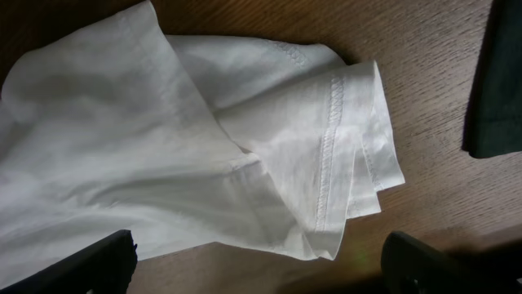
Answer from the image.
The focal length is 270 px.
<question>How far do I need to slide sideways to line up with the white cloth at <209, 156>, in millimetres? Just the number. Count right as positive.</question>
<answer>-33</answer>
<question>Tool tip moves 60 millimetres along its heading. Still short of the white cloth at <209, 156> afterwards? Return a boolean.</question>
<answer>true</answer>
